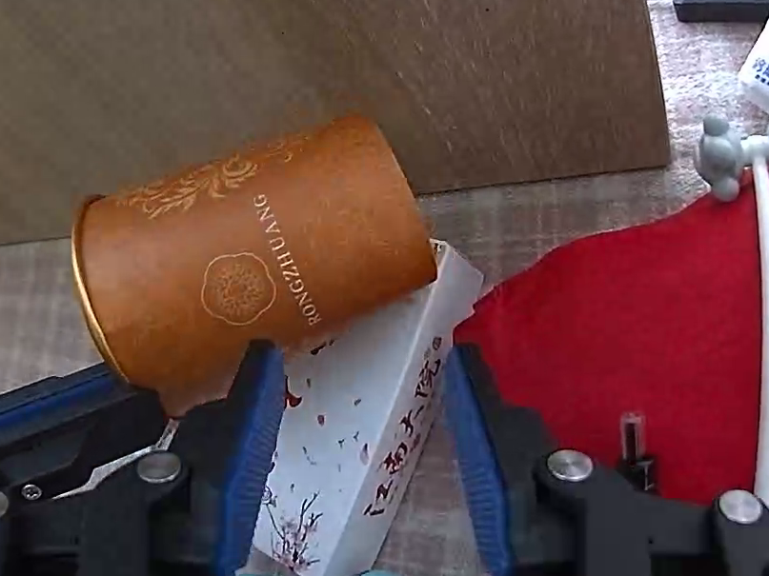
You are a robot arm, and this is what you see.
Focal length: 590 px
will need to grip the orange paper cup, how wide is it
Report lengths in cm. about 5.0 centimetres
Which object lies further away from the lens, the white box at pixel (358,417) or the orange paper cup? the white box
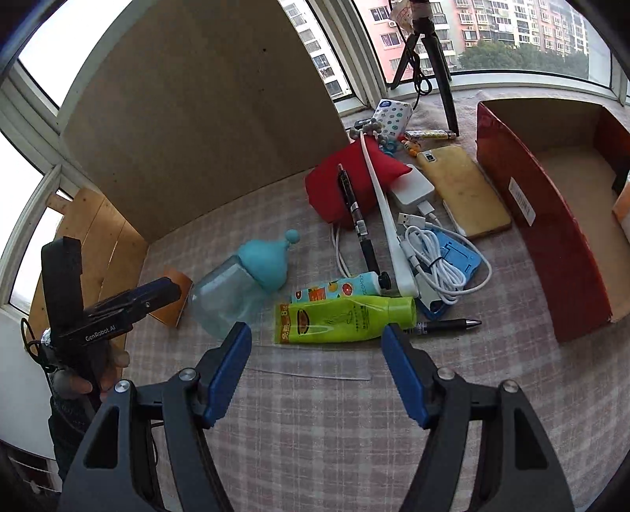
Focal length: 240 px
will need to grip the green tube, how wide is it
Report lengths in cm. about 4.1 centimetres
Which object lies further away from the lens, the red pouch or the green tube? the red pouch
